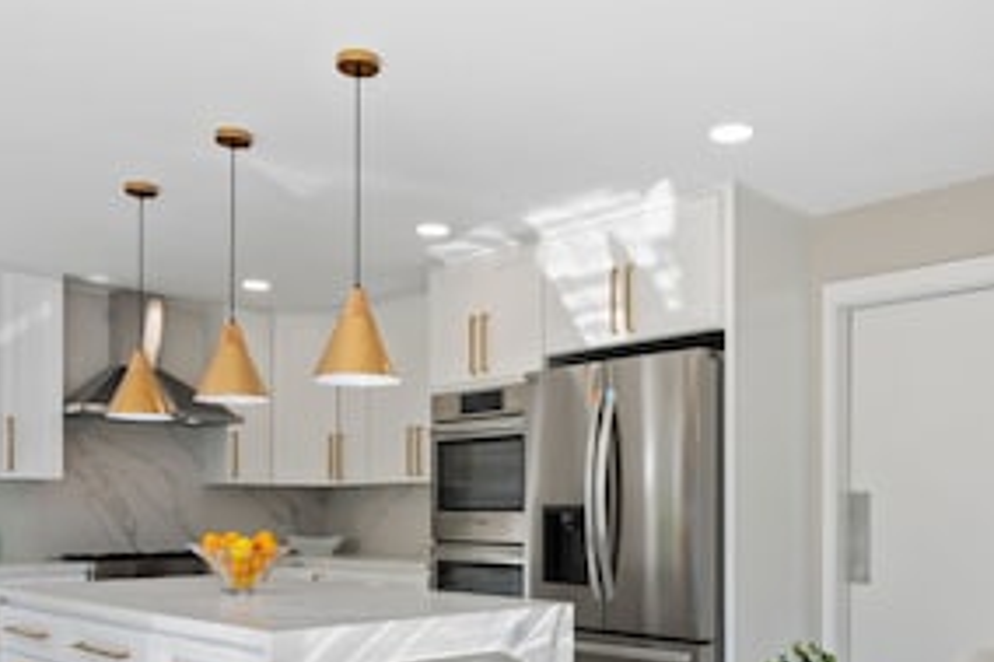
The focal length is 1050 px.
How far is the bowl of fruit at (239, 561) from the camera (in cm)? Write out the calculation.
Edges: (194, 549), (283, 549)
Actual size: about 26.0 cm
Apparent size = 283 - 194 = 89 px
Depth = focal length * actual size / apparent size = 1050 * 26.0 / 89 = 306.7 cm
